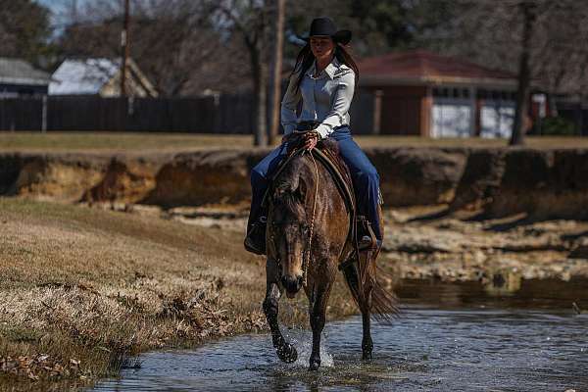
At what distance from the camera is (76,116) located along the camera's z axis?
210 feet

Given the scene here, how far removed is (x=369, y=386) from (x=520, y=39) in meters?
29.0

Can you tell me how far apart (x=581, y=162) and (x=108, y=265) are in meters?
16.7

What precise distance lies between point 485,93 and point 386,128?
5.81 meters

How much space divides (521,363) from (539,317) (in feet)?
14.2

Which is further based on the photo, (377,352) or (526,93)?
(526,93)

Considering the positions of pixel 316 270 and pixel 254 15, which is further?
pixel 254 15

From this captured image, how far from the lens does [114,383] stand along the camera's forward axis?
10578mm

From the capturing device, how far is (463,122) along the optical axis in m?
61.7

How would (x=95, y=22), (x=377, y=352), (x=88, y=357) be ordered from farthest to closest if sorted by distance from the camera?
1. (x=95, y=22)
2. (x=377, y=352)
3. (x=88, y=357)

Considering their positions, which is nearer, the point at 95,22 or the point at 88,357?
the point at 88,357

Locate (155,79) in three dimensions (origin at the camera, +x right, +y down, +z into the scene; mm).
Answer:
(-7651, -6407, 74750)

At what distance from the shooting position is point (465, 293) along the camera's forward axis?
19.9 meters

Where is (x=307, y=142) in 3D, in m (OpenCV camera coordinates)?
(0.11, -0.46, 11.66)

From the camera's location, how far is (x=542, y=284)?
2147 centimetres

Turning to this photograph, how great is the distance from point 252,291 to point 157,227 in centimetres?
485

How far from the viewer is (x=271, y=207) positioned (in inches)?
434

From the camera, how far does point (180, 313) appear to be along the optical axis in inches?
528

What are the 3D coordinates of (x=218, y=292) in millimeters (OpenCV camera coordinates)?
(-851, 1082, 15180)

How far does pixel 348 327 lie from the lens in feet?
49.7

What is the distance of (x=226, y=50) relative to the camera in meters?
74.9

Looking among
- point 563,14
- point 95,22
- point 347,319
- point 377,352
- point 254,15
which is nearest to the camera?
point 377,352

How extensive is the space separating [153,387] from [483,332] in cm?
552
